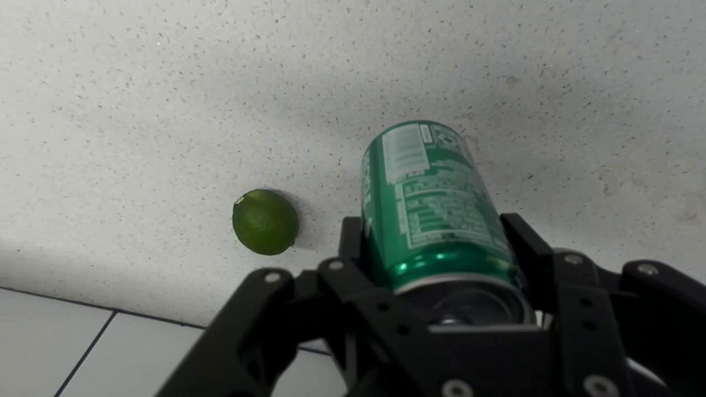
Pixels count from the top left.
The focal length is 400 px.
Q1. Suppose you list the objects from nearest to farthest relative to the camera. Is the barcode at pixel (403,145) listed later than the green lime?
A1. No.

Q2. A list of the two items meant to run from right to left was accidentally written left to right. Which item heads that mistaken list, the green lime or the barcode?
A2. The green lime.

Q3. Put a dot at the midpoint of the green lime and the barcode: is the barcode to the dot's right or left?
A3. Right.

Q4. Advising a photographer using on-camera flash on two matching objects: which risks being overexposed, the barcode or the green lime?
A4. The barcode.

